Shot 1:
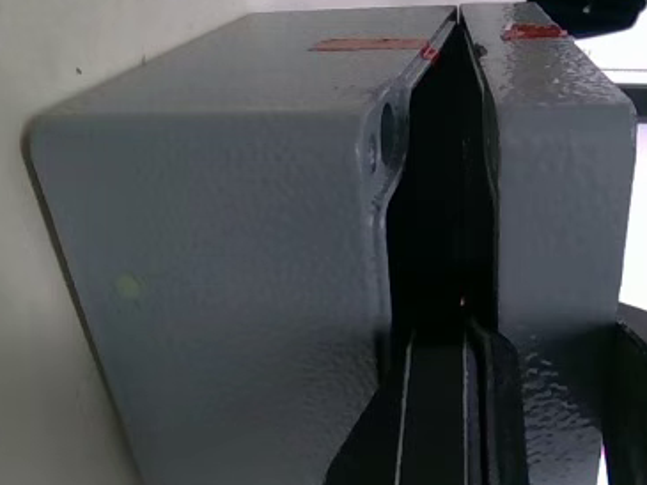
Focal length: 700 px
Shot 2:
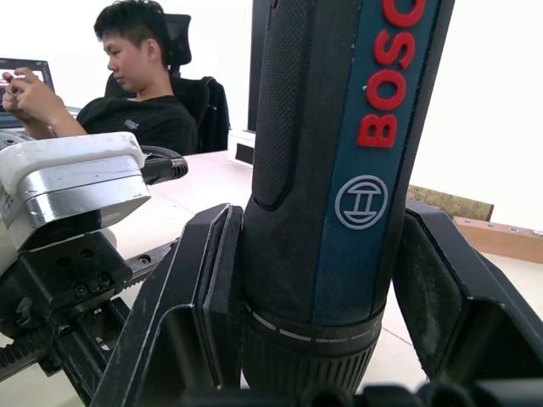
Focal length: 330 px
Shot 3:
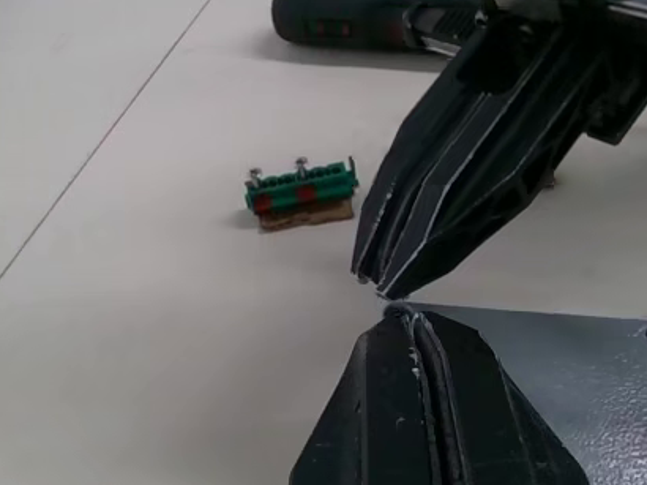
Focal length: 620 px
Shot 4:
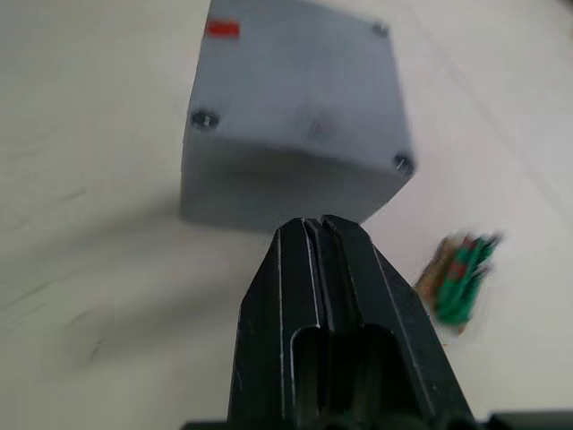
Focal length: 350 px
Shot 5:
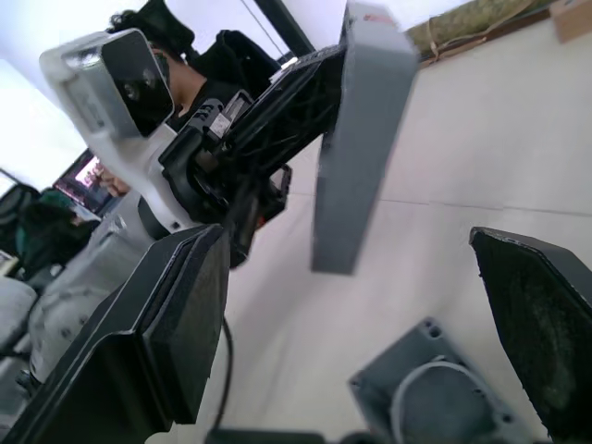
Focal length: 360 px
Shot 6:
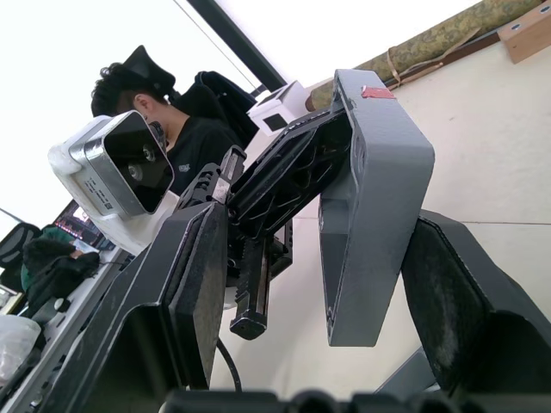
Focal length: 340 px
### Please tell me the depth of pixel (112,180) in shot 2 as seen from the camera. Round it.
12 centimetres

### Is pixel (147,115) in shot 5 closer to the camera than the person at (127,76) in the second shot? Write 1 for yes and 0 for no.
1

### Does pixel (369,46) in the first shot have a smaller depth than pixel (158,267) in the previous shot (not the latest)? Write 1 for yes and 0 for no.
0

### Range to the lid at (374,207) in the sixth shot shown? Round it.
8 centimetres

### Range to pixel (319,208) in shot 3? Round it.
26 centimetres

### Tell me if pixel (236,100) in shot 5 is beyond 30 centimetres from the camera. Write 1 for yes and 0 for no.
0

